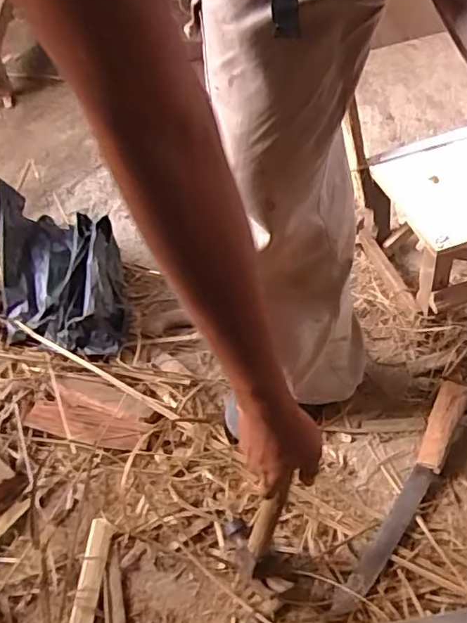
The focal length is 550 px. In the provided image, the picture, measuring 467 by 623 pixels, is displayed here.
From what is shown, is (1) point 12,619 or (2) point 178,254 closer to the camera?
(2) point 178,254

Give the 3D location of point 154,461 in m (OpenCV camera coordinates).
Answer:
(-0.117, 0.238, 0.871)

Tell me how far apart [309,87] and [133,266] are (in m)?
0.68

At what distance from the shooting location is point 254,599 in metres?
0.70

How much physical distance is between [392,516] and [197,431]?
0.33 m

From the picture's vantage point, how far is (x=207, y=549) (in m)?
0.75

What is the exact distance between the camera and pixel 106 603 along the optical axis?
72.6 centimetres

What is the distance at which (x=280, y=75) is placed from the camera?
0.52 meters

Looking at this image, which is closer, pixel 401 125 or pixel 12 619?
pixel 12 619

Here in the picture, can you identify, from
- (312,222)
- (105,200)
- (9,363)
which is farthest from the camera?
(105,200)

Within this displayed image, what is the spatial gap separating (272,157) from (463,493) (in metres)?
0.56

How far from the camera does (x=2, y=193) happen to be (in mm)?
1121

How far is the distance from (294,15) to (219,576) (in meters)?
0.67

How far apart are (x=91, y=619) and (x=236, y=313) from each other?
1.738 feet

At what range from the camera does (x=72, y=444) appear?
0.87 metres

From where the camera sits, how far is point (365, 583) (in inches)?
27.43

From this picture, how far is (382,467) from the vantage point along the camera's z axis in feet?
2.67

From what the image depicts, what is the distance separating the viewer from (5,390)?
3.175 feet

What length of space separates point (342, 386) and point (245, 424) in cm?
37.8

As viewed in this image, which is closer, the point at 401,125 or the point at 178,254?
the point at 178,254

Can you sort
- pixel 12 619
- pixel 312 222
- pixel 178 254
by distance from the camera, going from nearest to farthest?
pixel 178 254 < pixel 312 222 < pixel 12 619

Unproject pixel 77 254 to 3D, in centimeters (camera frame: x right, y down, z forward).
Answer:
(-27.9, -9.9, 107.0)

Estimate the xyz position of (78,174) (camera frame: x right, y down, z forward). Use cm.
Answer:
(-36.0, -32.2, 140.5)
